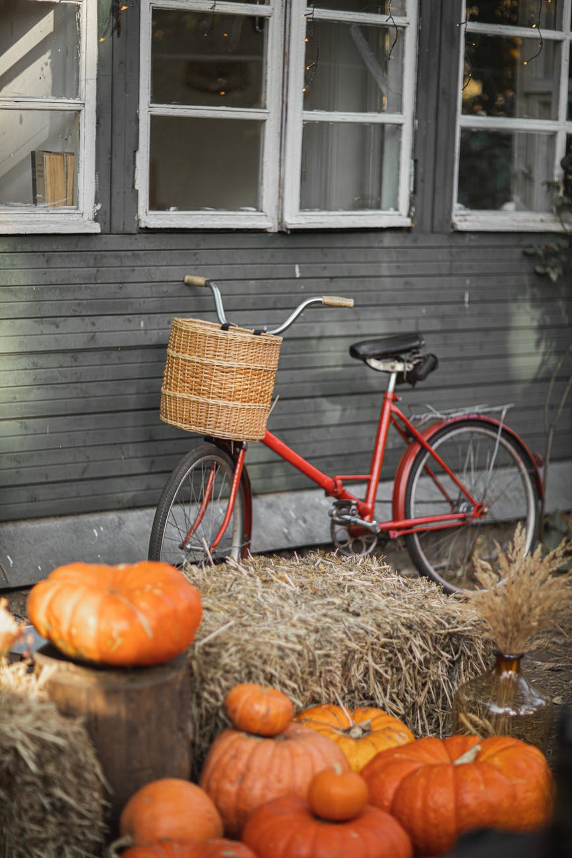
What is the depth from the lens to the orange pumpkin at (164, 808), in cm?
266.0
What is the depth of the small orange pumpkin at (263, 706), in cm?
294.1
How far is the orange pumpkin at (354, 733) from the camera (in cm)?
320.9
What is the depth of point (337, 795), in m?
2.621
